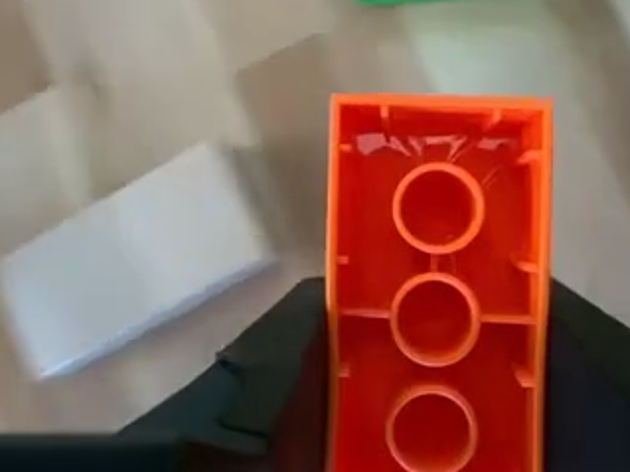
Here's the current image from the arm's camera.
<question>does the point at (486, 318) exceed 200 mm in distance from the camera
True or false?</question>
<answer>False</answer>
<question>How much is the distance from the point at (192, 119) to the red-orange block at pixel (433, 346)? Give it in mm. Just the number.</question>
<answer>95</answer>
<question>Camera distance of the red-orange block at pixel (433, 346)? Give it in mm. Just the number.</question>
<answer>90</answer>
